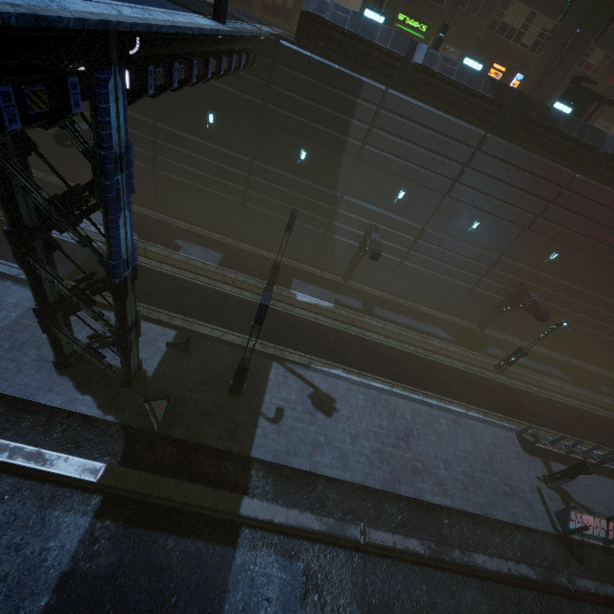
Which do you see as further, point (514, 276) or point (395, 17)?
point (514, 276)

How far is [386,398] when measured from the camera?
17.0 m

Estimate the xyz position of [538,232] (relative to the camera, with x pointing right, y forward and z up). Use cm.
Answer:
(1508, 1998, 484)

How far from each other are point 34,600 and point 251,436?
24.8 feet

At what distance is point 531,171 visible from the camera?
17.7 metres

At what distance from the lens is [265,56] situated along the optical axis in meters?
15.8

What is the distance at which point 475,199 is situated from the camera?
62.4 feet

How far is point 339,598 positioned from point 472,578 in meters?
6.26

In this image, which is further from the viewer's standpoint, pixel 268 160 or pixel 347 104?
pixel 268 160

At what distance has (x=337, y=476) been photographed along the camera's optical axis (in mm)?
13117

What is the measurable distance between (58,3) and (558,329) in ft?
107

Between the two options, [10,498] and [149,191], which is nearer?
[10,498]

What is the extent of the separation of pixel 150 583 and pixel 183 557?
43.0 inches

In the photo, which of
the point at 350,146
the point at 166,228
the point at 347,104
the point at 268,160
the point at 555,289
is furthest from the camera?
the point at 555,289

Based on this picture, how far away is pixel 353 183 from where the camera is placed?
63.7 ft

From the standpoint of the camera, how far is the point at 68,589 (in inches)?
364

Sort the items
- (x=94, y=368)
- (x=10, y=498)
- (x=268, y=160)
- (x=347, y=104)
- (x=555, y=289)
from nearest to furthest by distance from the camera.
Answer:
(x=10, y=498) → (x=94, y=368) → (x=347, y=104) → (x=268, y=160) → (x=555, y=289)

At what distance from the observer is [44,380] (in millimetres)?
12008

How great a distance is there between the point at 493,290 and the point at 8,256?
30.2 metres

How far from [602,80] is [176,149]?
31587mm

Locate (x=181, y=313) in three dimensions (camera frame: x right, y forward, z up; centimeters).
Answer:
(-672, 1647, -33)

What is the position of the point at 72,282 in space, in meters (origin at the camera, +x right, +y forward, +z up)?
(-11.90, 15.57, 1.24)

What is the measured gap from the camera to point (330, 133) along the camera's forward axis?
57.6 feet
